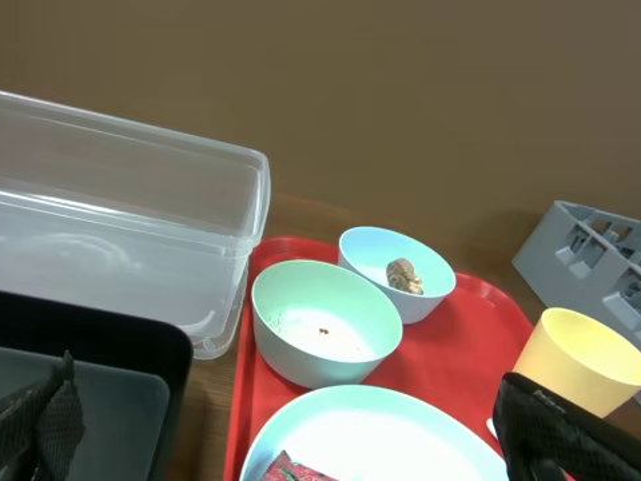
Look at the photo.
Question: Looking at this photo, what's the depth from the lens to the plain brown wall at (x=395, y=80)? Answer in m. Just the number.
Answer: 0.553

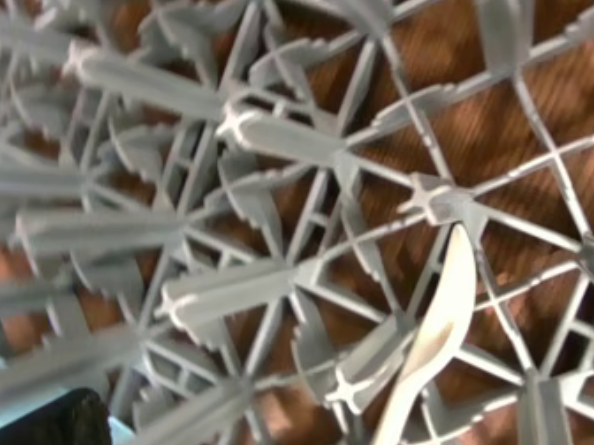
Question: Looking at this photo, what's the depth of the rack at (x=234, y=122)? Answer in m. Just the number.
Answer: 0.150

